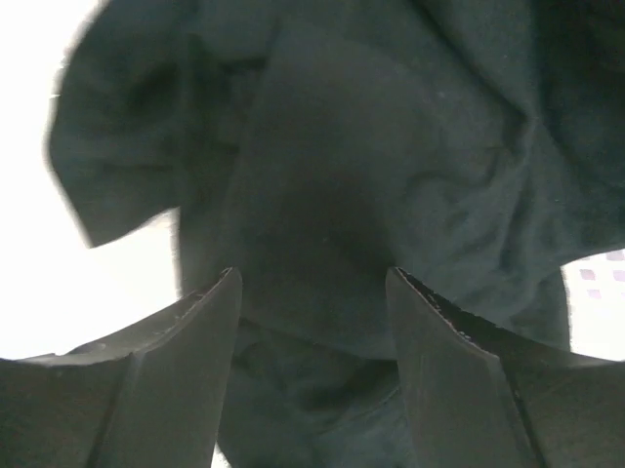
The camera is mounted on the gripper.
Camera-to-point (x=487, y=361) range? Reply in plain English. Answer: Roughly 6.7cm.
what depth is the black t-shirt at (x=391, y=146) at
Reply in plain English. Answer: Around 12.8cm.
Of point (x=232, y=194) and point (x=513, y=353), which lies nearer to the camera? Reply in plain English. Answer: Point (x=513, y=353) is closest.
Find the distance between point (x=580, y=292) and the camera. Reply in plain English. Answer: Looks like 19.4cm.
